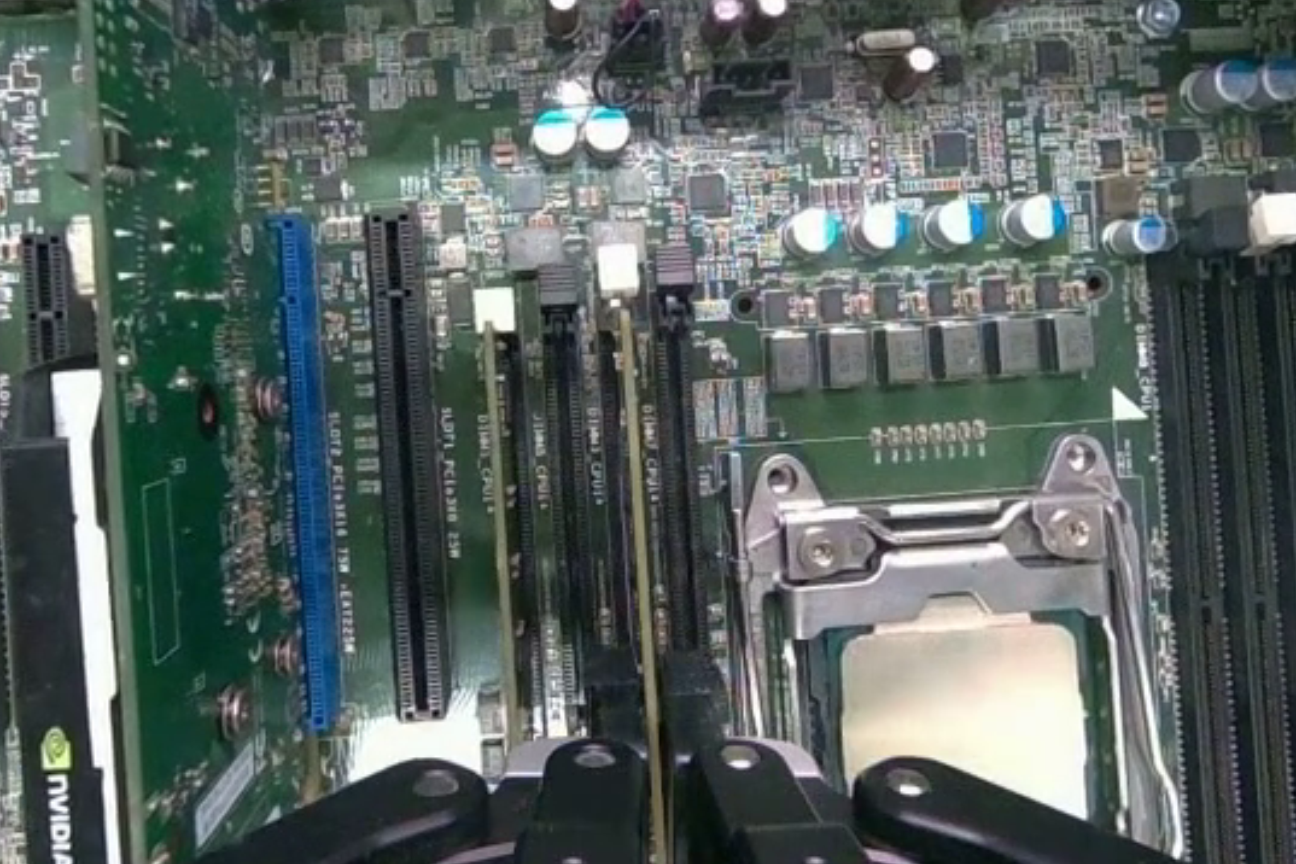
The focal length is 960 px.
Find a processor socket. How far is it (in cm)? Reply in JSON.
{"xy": [954, 676], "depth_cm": 17.0}
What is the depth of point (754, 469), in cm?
17.6
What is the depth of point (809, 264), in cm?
17.7
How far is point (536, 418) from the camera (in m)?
0.176
